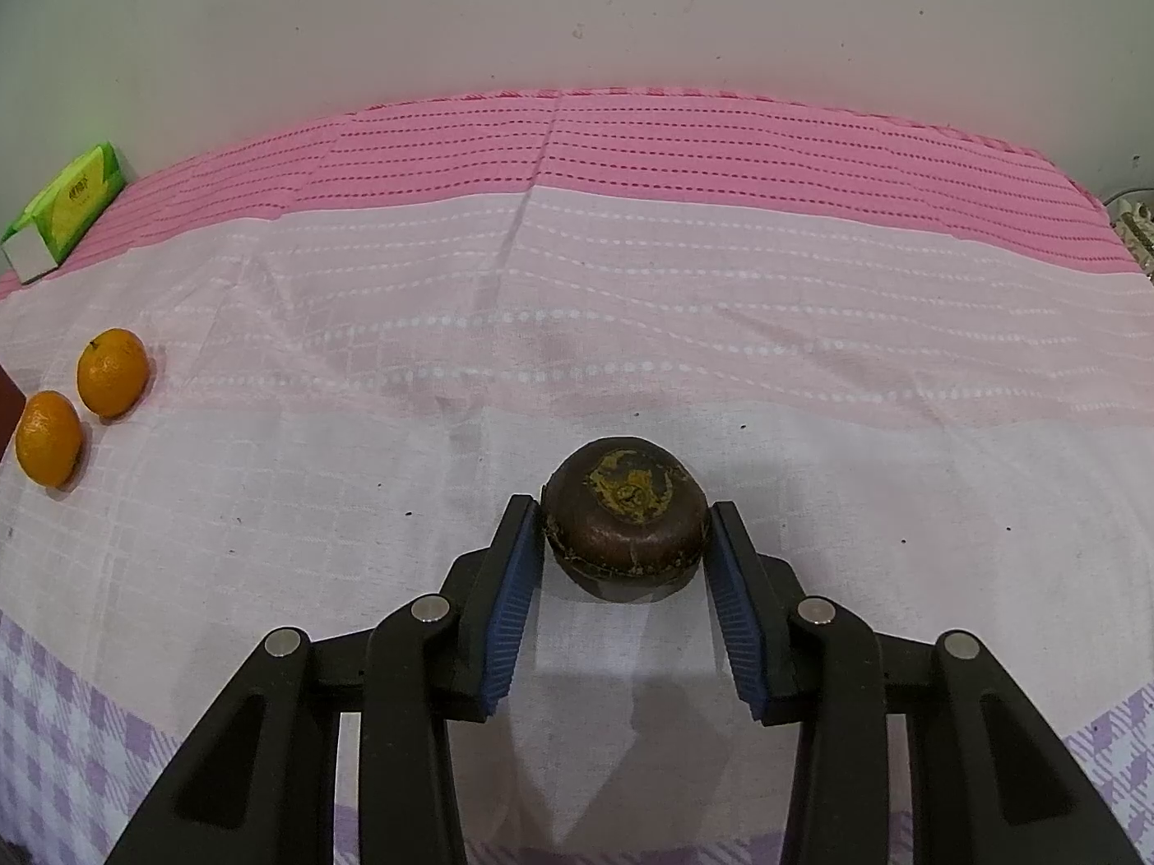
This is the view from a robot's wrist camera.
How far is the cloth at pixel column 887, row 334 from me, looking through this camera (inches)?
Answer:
about 6.8 in
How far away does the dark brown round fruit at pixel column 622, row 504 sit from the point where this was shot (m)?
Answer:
about 0.106 m
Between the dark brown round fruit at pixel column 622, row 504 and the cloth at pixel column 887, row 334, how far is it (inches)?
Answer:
about 5.0 in
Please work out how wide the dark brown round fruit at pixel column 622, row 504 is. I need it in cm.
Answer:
about 3.6 cm
